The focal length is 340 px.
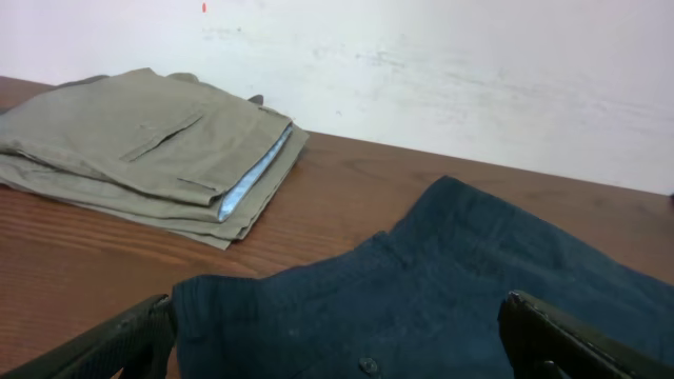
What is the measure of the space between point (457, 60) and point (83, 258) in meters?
0.54

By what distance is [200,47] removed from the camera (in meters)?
0.53

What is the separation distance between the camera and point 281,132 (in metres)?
0.46

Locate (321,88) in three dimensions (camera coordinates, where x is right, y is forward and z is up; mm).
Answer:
(-30, 561, 167)

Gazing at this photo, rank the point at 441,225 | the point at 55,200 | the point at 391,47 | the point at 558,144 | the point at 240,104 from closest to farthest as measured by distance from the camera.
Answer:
the point at 55,200, the point at 441,225, the point at 240,104, the point at 391,47, the point at 558,144

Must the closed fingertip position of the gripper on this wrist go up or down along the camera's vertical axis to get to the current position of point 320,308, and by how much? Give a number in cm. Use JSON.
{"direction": "down", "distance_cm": 6.7}

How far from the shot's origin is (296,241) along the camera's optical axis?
1.182 ft

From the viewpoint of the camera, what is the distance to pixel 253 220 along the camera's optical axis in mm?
360

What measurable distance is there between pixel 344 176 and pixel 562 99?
0.40 meters

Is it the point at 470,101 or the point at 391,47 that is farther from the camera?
the point at 470,101

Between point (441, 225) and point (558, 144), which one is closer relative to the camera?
point (441, 225)

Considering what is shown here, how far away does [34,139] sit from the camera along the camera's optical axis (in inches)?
13.83

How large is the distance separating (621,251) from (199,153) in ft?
1.90

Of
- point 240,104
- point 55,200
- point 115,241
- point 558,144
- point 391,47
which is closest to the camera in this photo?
point 115,241

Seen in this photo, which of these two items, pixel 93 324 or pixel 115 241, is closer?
pixel 93 324

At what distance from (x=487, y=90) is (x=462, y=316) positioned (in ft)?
1.31

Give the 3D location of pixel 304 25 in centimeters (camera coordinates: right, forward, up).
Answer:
(-5.3, 51.1, 24.7)

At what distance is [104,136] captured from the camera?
0.38 m

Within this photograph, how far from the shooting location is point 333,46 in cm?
52.6

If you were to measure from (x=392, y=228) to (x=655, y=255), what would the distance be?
0.40 m

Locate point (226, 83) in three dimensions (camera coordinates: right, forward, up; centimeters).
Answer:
(-18.5, 55.7, 17.4)

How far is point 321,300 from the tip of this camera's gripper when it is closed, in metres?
0.21

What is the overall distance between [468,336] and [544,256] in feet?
0.62

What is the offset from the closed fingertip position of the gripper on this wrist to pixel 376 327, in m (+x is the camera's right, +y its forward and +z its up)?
(0.032, 0.191, -0.082)

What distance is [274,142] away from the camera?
44.7 cm

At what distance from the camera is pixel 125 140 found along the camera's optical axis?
38.2 centimetres

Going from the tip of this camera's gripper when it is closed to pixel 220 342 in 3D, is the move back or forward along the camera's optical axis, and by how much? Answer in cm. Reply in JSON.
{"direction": "forward", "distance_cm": 15.3}
